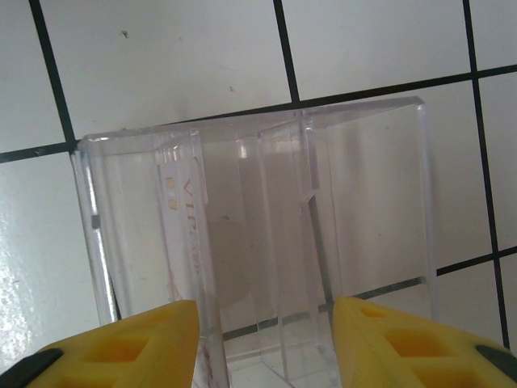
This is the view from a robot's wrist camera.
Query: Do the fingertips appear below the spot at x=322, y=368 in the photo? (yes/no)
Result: No
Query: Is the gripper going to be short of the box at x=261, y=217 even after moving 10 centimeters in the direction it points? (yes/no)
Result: No
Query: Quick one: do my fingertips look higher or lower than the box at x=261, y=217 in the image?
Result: Lower
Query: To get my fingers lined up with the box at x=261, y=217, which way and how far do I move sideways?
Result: Left: 0.1 centimeters
